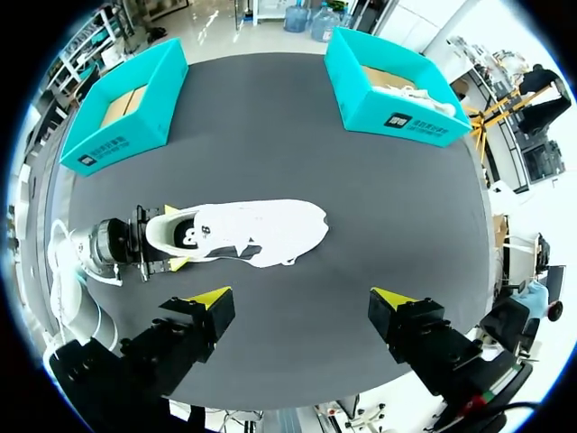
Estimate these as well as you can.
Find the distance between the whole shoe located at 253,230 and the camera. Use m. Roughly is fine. The camera is separated from the whole shoe located at 253,230 by 0.26 meters.
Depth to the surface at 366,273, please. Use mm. The surface at 366,273 sits 360 millimeters from the camera.
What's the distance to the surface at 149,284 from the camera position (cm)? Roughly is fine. The camera sees the surface at 149,284 at a depth of 29 centimeters.
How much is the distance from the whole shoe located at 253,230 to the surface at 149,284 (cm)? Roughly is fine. The actual distance between the whole shoe located at 253,230 and the surface at 149,284 is close to 28 centimeters.
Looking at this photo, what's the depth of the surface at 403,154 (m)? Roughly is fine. The surface at 403,154 is at a depth of 0.42 meters.
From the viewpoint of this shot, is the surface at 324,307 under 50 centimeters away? Yes
